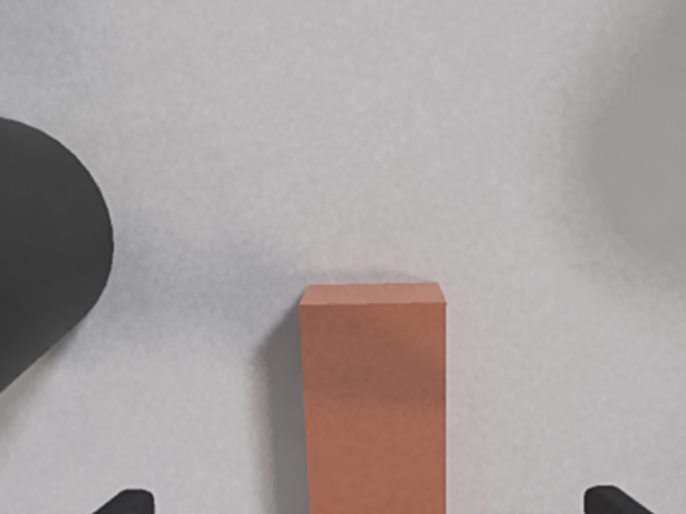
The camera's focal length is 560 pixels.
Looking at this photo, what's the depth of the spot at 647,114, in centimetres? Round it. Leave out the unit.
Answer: 13
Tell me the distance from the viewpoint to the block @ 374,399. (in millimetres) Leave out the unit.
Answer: 133
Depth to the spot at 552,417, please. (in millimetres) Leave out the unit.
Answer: 151
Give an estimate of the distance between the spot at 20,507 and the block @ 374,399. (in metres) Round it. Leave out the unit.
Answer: 0.11
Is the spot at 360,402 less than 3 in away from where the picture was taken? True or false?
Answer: false
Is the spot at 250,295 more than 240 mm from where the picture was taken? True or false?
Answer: false
